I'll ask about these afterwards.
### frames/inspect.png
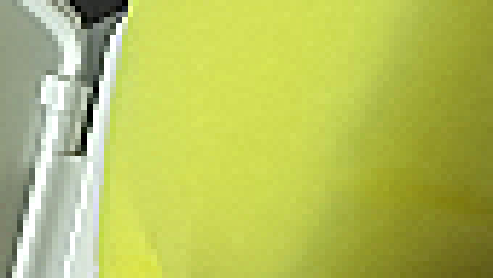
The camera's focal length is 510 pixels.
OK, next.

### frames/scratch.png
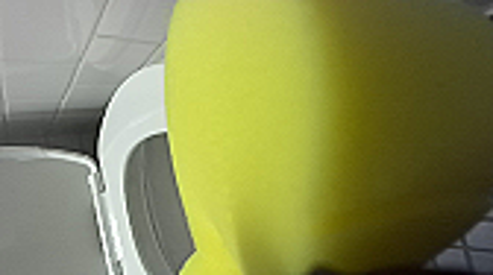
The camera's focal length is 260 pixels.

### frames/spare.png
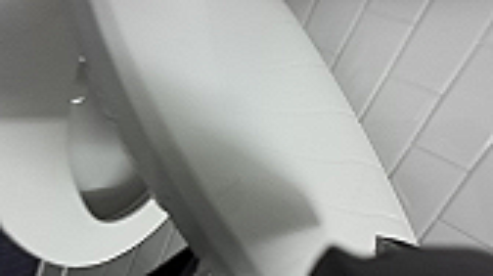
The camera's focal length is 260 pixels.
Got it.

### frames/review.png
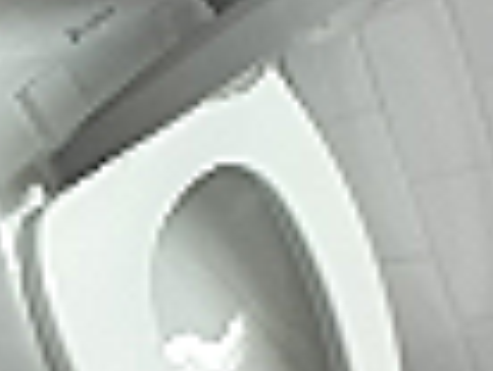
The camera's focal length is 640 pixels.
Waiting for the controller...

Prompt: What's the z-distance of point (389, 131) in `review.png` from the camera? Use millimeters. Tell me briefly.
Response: Looks like 637 mm.

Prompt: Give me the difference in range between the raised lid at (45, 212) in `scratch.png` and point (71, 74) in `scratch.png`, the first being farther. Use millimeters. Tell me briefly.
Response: Close to 74 mm.

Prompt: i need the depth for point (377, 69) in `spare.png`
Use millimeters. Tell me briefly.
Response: Close to 436 mm.

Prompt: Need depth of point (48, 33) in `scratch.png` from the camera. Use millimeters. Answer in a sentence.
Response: Its depth is about 262 mm.

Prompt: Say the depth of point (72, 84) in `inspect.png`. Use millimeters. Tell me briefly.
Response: Roughly 273 mm from the viewpoint.

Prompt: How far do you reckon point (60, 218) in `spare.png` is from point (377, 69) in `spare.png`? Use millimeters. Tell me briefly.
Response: Somewhere around 514 mm.

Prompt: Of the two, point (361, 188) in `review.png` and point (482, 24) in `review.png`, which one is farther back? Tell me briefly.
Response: Point (361, 188) in `review.png`.

